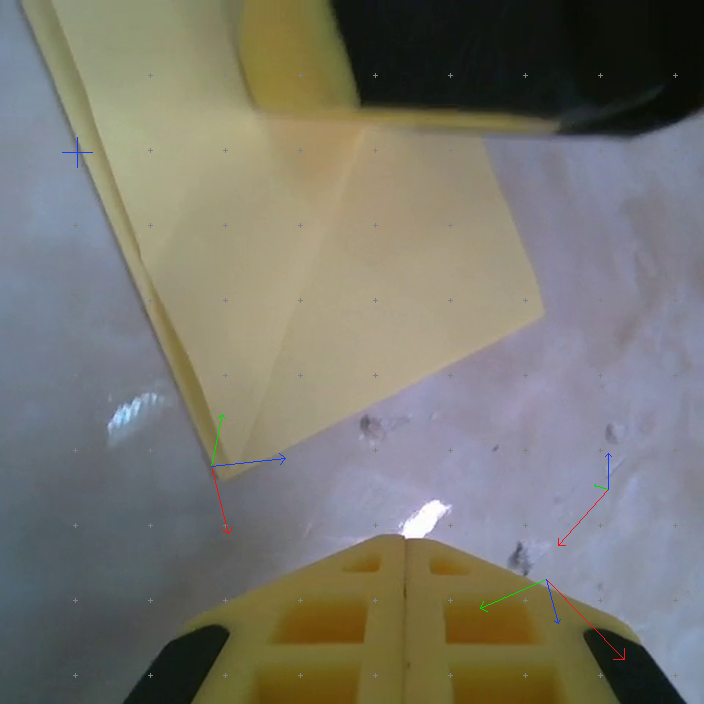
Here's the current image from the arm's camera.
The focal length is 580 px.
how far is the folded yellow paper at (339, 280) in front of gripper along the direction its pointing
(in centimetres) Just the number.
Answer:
5.2
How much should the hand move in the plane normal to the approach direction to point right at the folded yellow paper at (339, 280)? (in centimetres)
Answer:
left 1.5; up 3.1
